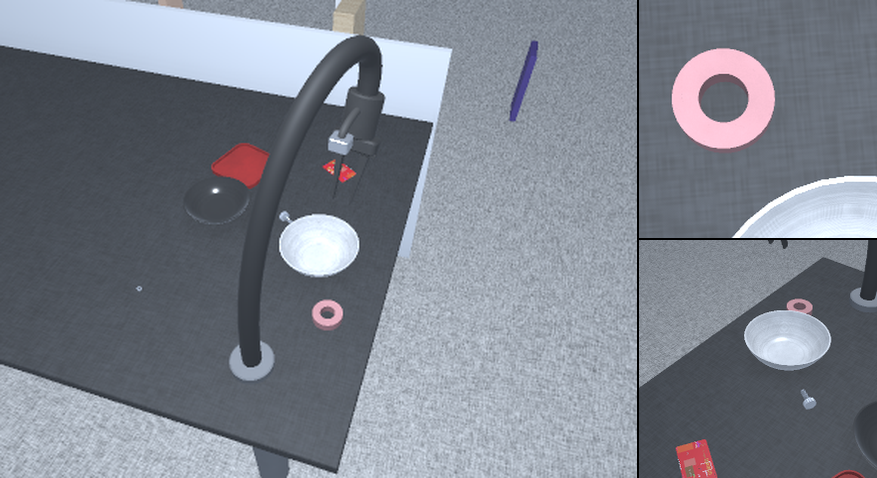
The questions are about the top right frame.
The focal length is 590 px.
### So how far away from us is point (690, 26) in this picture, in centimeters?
40.6 cm.

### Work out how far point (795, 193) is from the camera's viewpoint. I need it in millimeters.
327 mm.

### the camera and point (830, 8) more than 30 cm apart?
Yes.

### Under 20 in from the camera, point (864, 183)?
Yes.

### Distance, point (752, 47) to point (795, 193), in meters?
0.121 m.

